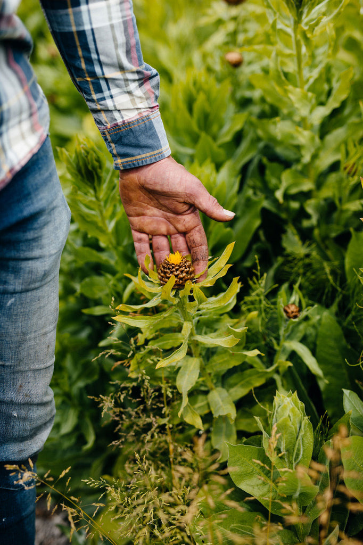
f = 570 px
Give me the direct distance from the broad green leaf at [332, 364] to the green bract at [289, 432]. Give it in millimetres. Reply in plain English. Straight-line distance, the broad green leaf at [332, 364] to the green bract at [289, 432]: 250 mm.
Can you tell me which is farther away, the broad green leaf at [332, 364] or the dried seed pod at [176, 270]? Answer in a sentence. When the broad green leaf at [332, 364] and the dried seed pod at [176, 270] are compared by camera distance, the farther is the broad green leaf.
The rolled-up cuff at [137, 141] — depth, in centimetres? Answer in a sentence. The rolled-up cuff at [137, 141] has a depth from the camera of 87 cm.
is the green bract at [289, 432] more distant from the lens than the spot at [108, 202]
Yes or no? no
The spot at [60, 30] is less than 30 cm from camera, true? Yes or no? no
